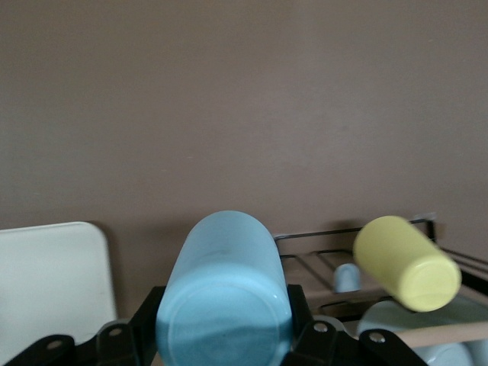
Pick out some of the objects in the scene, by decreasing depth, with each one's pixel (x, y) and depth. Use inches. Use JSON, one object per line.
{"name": "black wire dish rack", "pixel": [310, 260], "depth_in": 16.5}
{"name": "white cutting board", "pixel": [56, 278], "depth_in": 15.7}
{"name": "yellow plastic cup", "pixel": [418, 274], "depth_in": 10.3}

